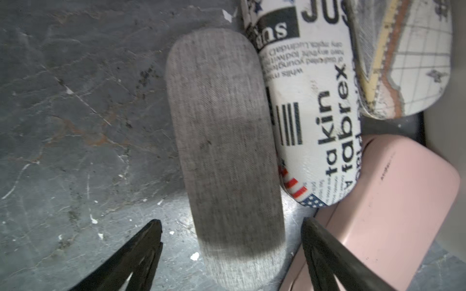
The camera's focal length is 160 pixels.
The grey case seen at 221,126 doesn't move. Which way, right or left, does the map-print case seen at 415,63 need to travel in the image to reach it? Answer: left
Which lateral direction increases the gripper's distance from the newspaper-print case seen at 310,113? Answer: left
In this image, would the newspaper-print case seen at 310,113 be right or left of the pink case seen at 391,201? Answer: left
